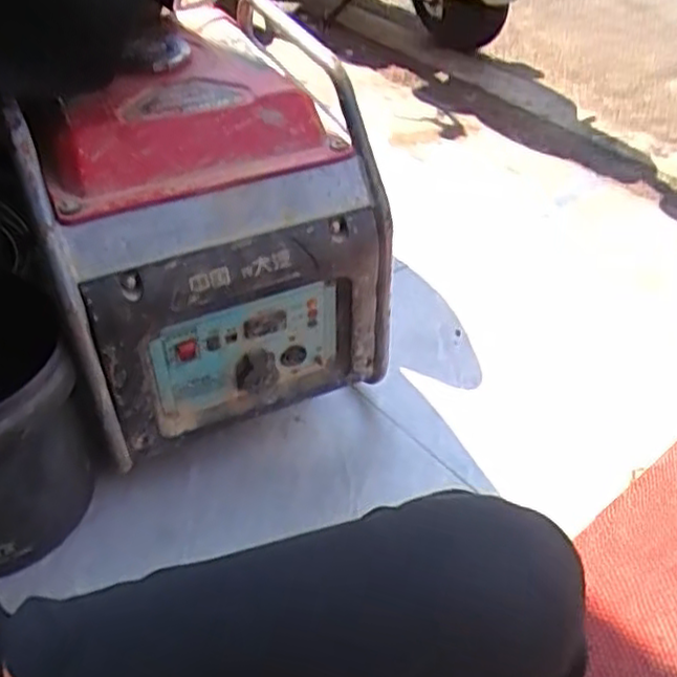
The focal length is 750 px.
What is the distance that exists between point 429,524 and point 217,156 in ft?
1.889

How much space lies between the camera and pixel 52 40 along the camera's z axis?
0.851 meters

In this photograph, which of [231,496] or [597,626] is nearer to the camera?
[597,626]

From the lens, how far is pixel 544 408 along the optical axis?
178.5 cm

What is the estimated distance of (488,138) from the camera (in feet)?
5.774

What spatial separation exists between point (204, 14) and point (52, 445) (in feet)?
2.179

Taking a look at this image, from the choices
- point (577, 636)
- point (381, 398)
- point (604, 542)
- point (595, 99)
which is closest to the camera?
point (577, 636)

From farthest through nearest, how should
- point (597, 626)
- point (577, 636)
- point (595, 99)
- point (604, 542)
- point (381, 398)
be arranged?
point (595, 99) → point (381, 398) → point (604, 542) → point (597, 626) → point (577, 636)

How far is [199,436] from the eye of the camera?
1.017 m

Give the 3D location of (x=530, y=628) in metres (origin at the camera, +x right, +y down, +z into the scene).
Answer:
(0.103, 0.155, 0.400)

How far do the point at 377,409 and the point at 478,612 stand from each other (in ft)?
2.293

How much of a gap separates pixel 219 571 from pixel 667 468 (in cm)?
80.0

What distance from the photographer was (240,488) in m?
1.017

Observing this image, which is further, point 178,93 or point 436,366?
point 436,366

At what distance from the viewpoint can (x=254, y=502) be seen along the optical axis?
1.015 meters

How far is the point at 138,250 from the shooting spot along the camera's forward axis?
808 millimetres

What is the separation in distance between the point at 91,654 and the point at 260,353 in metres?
0.531

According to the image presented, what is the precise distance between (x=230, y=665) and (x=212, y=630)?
0.022 m

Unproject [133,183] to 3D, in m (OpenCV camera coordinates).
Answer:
(-0.224, -0.169, 0.825)

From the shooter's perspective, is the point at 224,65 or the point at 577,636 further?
the point at 224,65

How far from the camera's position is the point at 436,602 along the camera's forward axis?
415 millimetres

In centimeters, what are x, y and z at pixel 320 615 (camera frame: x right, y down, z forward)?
(-1.0, 15.7, 42.6)

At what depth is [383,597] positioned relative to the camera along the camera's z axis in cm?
42.1
